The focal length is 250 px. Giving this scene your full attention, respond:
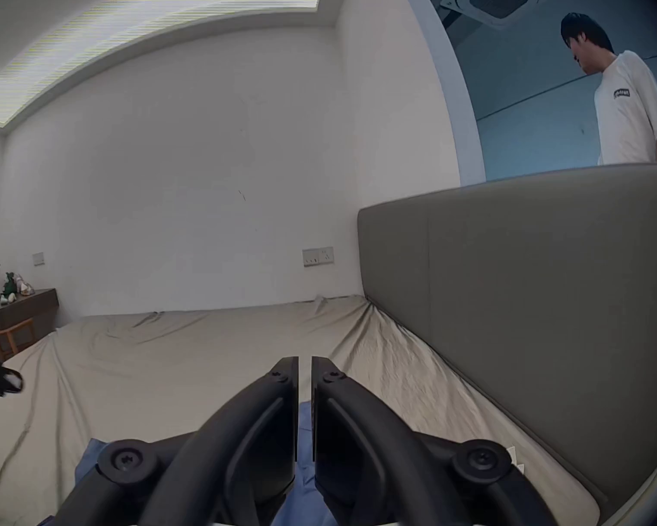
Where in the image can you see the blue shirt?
[304,444]

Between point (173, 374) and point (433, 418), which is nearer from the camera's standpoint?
point (433, 418)

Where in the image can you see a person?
[626, 102]

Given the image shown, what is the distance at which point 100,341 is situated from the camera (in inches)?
32.70

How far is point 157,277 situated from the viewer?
1.256 meters

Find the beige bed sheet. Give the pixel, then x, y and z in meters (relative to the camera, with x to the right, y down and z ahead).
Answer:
[177,358], at (-0.570, 0.372, 0.773)

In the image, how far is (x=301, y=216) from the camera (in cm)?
138.2

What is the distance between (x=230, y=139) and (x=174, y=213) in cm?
55.1

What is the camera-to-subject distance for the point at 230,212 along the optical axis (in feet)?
4.261

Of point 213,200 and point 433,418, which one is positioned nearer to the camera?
point 433,418

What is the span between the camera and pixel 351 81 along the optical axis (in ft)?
4.042

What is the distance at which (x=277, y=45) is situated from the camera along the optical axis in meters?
1.190

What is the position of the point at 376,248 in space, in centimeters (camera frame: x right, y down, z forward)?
(22.9, -7.0, 115.1)

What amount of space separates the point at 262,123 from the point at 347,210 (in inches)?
28.86

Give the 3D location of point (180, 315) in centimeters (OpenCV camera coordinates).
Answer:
(-85.9, 31.3, 124.1)

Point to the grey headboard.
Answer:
(540, 309)

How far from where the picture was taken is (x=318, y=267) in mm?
1444

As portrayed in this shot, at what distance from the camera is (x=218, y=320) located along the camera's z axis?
1.170 metres

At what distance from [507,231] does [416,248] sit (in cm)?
38.0

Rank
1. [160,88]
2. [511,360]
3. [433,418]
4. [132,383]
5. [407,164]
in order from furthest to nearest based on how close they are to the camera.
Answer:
[160,88] → [407,164] → [132,383] → [433,418] → [511,360]

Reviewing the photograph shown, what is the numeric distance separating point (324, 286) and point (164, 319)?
3.219 feet
